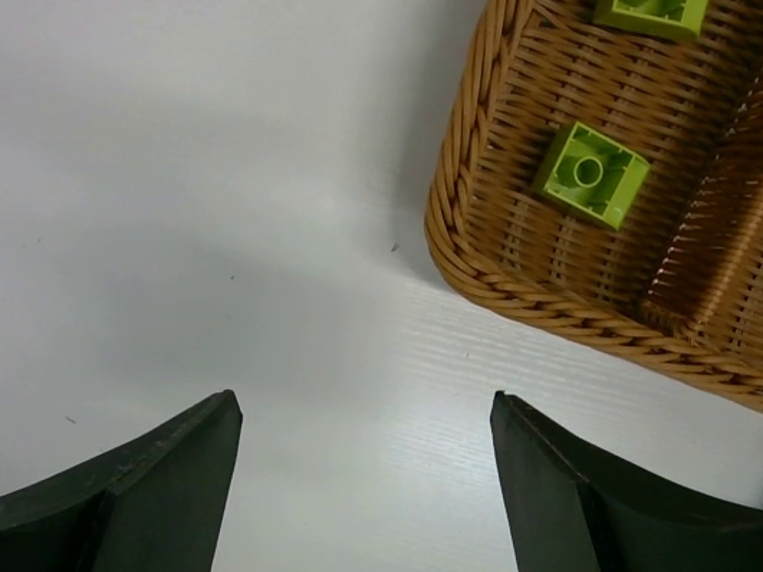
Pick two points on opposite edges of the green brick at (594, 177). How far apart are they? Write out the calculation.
Actual size ≈ 4.4 cm
Edge pixels: (548, 153), (633, 198)
Size in pixels = sqrt((633 - 548)^2 + (198 - 153)^2) = 96 px
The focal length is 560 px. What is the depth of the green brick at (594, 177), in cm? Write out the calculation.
Distance = focal length * actual size / size in pixels = 560 * 4.4 / 96 = 25.7 cm
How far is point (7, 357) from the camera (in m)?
0.280
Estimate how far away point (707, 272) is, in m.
0.234
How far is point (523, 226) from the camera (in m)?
0.271
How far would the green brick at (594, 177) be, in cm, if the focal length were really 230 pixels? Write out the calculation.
Distance = focal length * actual size / size in pixels = 230 * 4.4 / 96 = 10.5 cm
